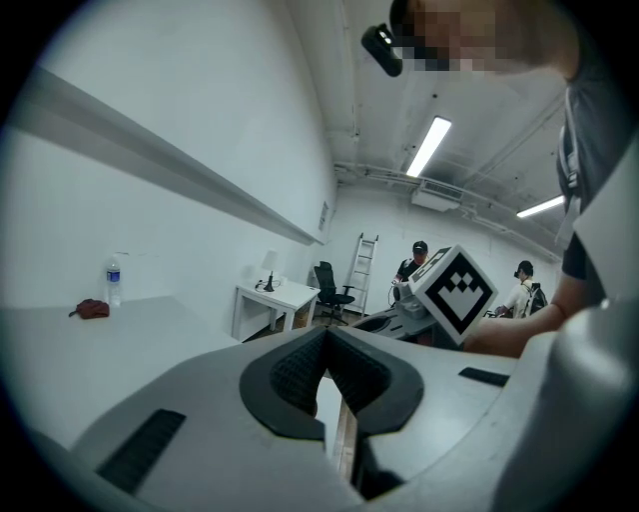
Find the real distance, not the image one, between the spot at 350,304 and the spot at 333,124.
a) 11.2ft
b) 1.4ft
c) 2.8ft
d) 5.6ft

a

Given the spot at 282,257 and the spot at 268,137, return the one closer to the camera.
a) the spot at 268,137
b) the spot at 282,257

a

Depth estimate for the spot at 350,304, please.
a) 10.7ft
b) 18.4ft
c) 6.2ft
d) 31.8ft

a

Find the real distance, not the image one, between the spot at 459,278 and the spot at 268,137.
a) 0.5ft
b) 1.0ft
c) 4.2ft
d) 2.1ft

c

